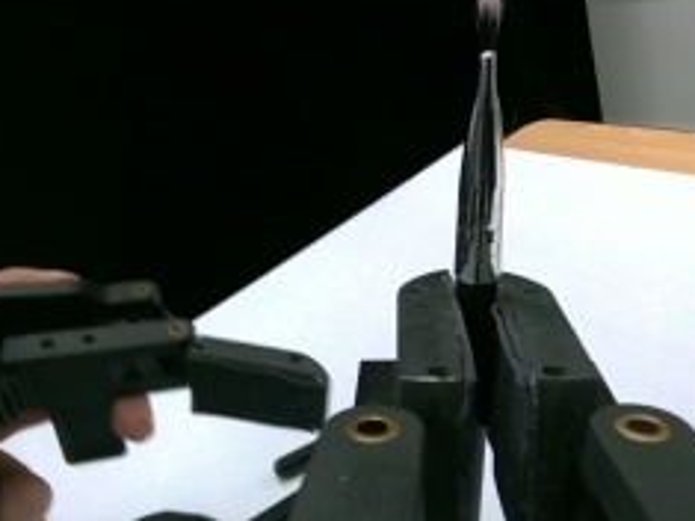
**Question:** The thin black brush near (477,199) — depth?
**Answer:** ~0.102 metres.

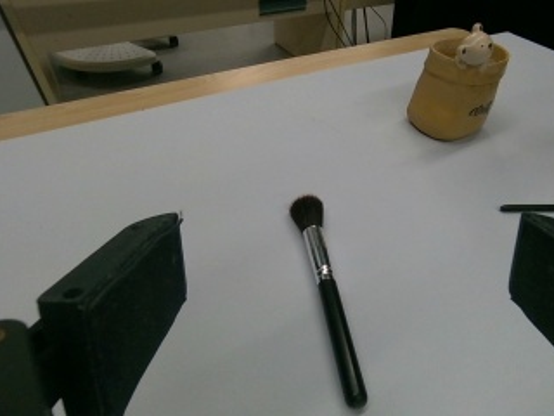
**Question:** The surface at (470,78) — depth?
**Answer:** ~0.319 metres.

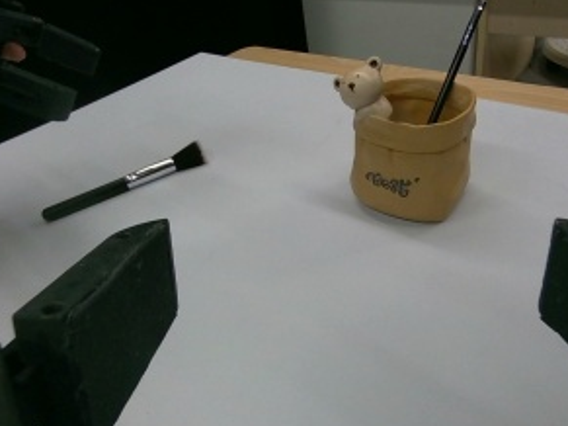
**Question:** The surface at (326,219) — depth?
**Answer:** ~0.310 metres.

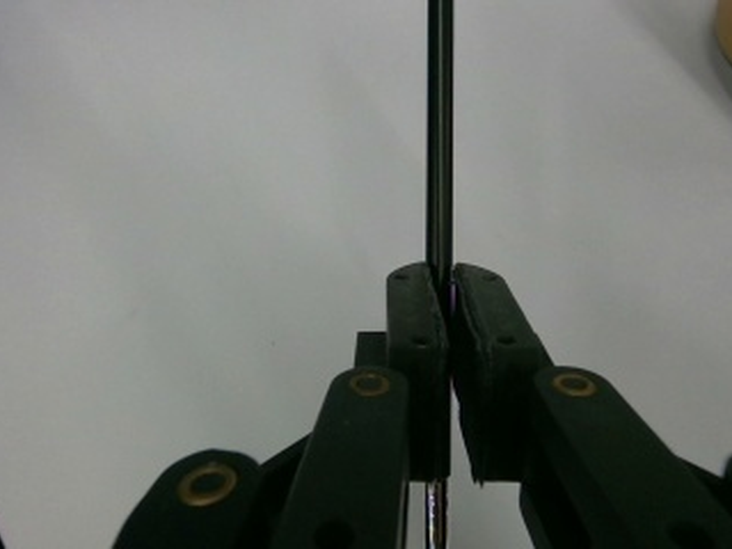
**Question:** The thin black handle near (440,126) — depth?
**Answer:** ~0.088 metres.

